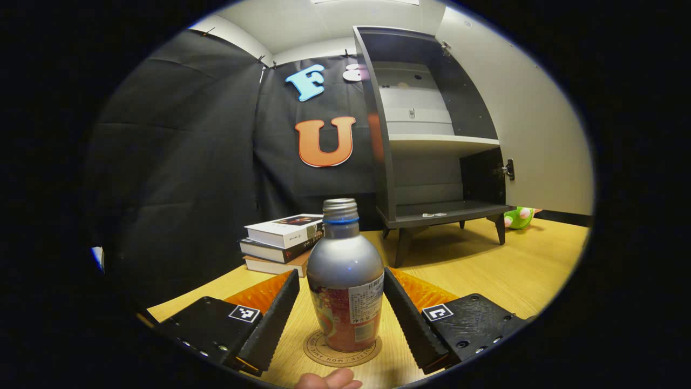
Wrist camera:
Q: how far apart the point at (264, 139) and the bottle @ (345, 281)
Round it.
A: 0.93 m
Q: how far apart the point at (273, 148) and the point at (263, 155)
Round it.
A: 0.07 m
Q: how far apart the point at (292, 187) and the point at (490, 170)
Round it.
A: 0.82 m
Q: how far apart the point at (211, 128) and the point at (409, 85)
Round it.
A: 0.94 m
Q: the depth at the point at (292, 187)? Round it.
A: 0.82 m
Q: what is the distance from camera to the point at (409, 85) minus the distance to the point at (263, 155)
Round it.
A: -0.23 m
